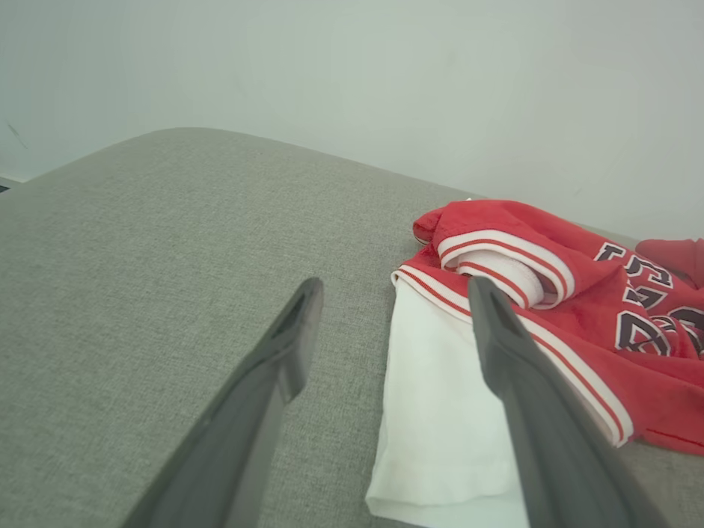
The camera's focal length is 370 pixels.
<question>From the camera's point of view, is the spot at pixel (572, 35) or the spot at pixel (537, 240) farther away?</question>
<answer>The spot at pixel (572, 35).</answer>
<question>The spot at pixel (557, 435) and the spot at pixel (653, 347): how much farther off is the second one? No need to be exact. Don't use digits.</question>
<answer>Thirteen centimetres.</answer>
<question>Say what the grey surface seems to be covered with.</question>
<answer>It seems to be covered with a woven grey fabric.</answer>
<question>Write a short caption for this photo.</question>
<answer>Gripper approaching crumpled red and white clothing</answer>
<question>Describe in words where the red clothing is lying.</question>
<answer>The red clothing is lying on the grey surface, on the right side of the view.</answer>
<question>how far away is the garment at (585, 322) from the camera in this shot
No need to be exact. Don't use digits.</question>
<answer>Twenty-one centimetres.</answer>
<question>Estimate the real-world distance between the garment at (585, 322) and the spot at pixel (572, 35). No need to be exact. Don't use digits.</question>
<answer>Forty-seven centimetres.</answer>
